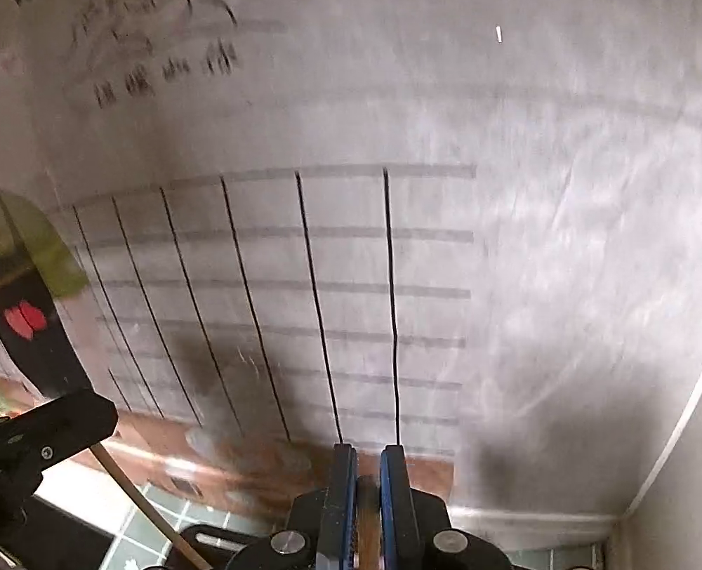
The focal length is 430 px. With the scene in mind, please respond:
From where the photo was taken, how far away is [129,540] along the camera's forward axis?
0.327 meters

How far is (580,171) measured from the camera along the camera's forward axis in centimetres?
16.1

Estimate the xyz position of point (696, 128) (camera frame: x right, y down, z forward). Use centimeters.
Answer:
(14.4, -7.4, 13.2)

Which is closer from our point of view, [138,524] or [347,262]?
[347,262]

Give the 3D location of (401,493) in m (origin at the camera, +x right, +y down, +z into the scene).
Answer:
(0.011, 0.046, 0.089)

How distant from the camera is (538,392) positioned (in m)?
0.222

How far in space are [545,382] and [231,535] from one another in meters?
0.224

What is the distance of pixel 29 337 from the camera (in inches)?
13.46

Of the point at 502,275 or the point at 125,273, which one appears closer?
the point at 502,275

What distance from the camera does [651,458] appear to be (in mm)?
222

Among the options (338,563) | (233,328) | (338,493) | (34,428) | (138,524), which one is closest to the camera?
(338,563)

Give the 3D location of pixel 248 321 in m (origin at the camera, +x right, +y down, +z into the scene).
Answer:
(-0.060, 0.021, 0.251)

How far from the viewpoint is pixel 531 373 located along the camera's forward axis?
0.217m

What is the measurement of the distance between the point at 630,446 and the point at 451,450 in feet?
0.403

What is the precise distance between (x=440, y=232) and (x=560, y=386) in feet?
0.367

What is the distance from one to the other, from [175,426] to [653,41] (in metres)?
0.410

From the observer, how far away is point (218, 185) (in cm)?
21.0

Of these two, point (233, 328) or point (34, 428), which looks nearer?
point (34, 428)

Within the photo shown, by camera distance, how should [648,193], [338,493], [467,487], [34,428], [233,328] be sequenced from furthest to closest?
[467,487] > [233,328] > [648,193] > [34,428] > [338,493]

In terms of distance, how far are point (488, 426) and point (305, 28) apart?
0.237 metres

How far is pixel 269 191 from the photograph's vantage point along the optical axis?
0.205 metres

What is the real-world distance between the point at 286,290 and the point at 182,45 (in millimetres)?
142

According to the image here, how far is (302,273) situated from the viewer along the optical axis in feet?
0.737
